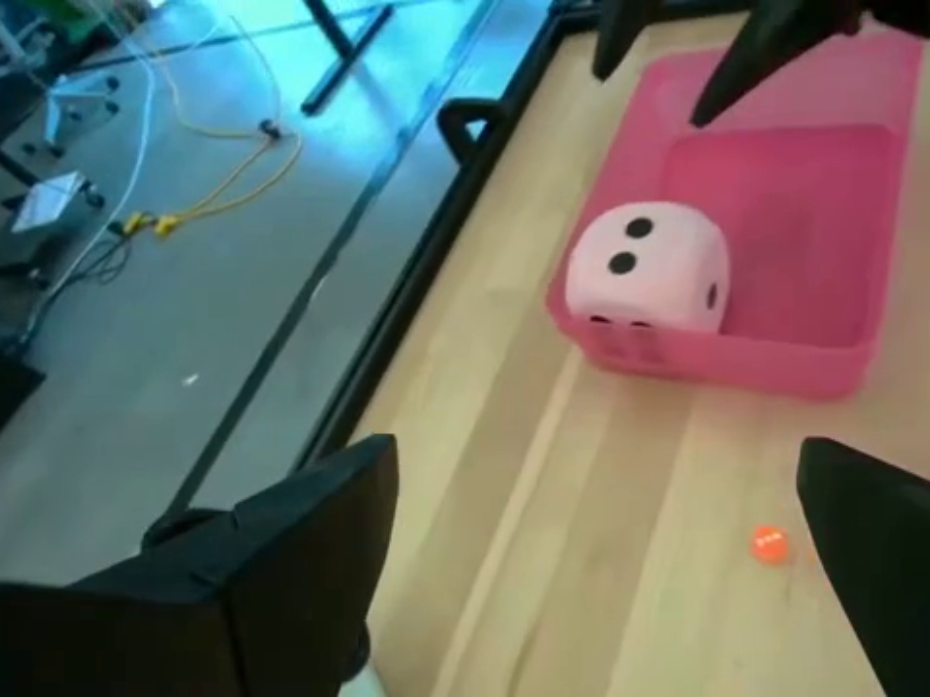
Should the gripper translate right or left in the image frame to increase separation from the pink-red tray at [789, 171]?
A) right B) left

B) left

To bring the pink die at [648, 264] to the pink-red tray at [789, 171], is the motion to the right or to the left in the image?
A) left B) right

B) right

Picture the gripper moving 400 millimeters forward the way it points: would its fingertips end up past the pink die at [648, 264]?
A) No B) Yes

B) Yes

